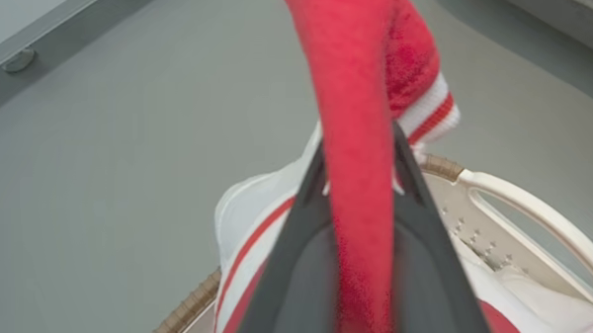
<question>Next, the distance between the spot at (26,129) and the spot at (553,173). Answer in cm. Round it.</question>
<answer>About 54 cm.</answer>
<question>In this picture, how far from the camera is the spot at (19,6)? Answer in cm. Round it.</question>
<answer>About 47 cm.</answer>
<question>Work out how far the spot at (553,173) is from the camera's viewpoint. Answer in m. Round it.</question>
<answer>About 0.42 m.</answer>
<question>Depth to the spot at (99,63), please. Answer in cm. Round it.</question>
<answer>About 56 cm.</answer>
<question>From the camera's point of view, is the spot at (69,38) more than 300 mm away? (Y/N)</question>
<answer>Y.</answer>
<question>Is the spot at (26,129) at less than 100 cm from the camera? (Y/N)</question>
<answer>Y.</answer>
